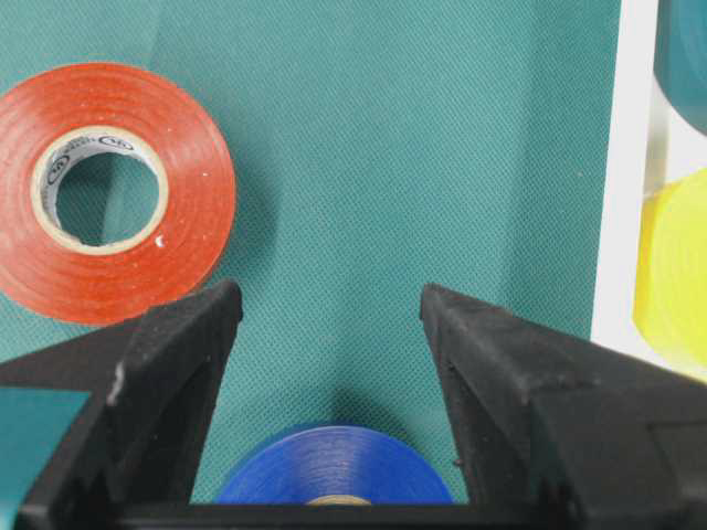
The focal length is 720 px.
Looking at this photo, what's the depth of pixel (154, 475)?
I'd estimate 12 centimetres.

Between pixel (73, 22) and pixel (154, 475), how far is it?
approx 16 centimetres

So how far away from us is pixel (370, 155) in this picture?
23 centimetres from the camera.

